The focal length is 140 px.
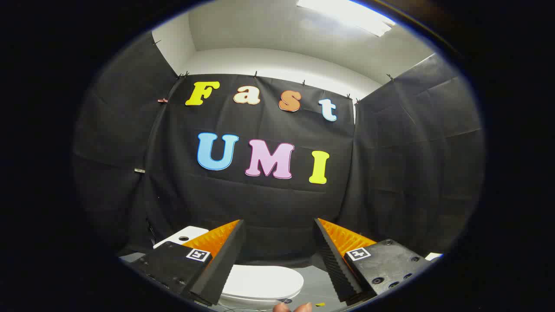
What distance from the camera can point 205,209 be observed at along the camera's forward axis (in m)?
0.893

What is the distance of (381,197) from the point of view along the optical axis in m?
0.816

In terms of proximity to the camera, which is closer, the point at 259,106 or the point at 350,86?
the point at 259,106

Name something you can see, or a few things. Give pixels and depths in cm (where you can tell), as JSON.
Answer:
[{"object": "white wall", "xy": [277, 60], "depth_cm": 133.1}, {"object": "small yellow scrap", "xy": [320, 304]}, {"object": "ceiling light", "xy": [347, 13]}]

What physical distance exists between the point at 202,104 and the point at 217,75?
454 mm

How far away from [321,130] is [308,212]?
0.832 metres

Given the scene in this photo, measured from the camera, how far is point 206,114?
3.404ft

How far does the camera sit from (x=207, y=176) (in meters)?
0.944

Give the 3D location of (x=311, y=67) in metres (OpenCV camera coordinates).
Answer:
(0.383, -1.390, 1.403)

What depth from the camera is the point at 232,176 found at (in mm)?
990

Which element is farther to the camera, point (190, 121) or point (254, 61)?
point (254, 61)

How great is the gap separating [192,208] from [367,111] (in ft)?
5.894

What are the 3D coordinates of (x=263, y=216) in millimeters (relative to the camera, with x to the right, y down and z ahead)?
(-130, 471, 991)

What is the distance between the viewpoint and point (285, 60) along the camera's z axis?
1.355 m

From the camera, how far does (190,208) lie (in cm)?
86.4

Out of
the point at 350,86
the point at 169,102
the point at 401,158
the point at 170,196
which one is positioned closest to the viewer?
the point at 401,158

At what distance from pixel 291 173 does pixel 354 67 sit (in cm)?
225.3

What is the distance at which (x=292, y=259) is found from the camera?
3.263 feet
